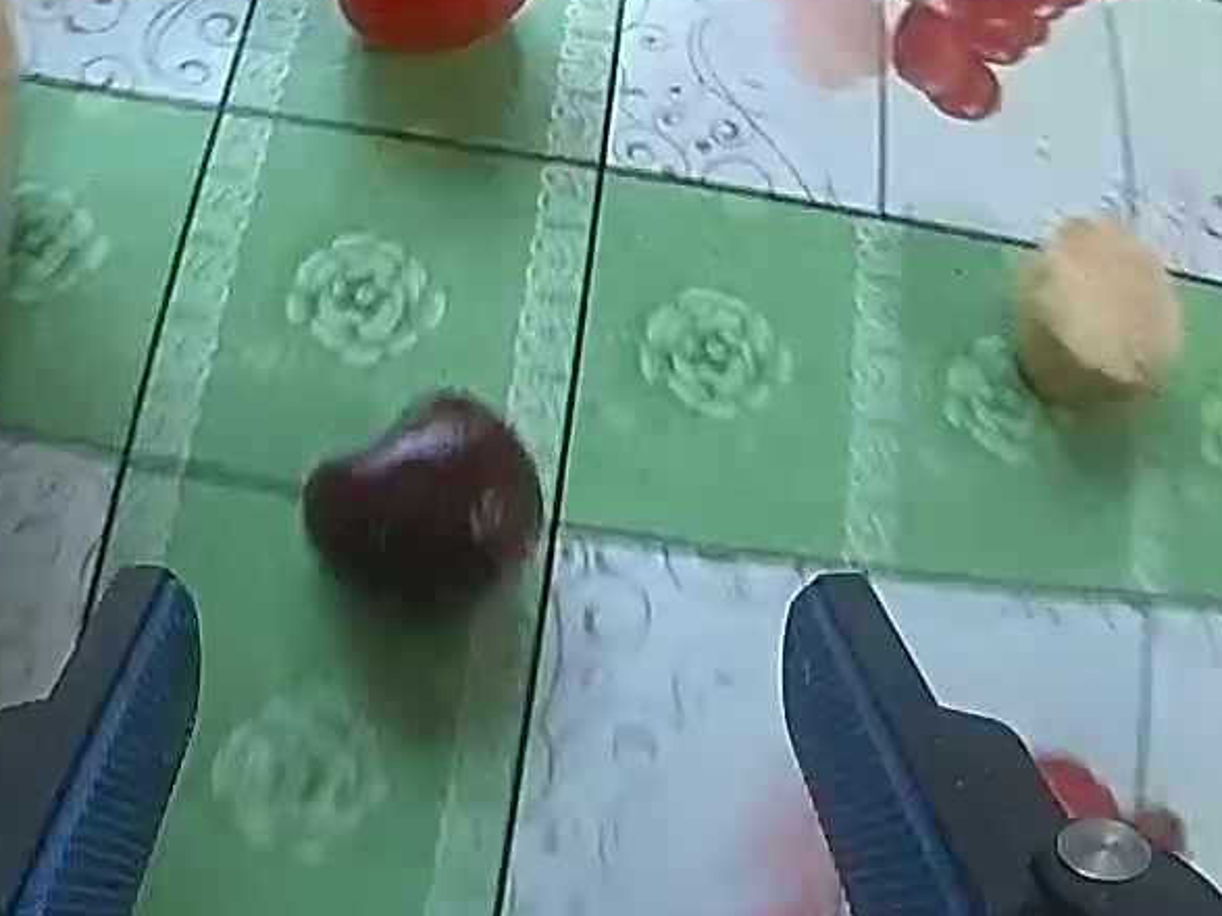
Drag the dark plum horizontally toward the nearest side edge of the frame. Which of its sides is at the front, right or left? left
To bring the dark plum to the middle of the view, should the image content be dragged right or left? right
